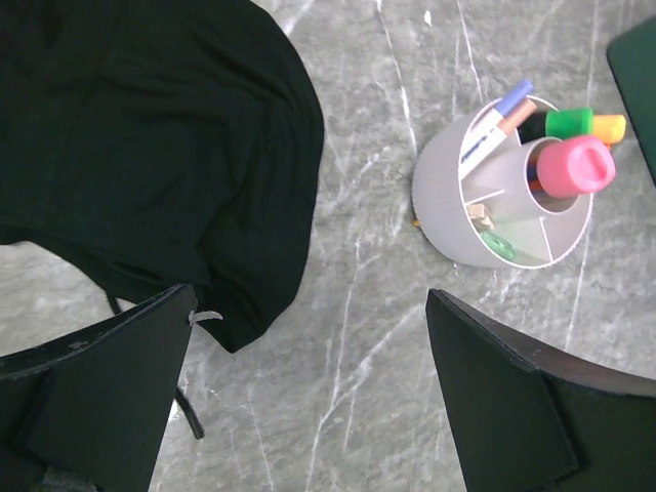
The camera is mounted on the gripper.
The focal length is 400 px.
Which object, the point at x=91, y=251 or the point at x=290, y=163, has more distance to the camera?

The more distant is the point at x=290, y=163.

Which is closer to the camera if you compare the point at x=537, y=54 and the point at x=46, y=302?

The point at x=46, y=302, I think.

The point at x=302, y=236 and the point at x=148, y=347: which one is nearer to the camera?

The point at x=148, y=347, by the look of it.

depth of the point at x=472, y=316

Approximately 11.4 cm.

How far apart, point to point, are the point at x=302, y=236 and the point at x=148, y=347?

Roughly 25.4 cm in a straight line.

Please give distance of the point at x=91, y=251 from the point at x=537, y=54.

51.8 cm or so.

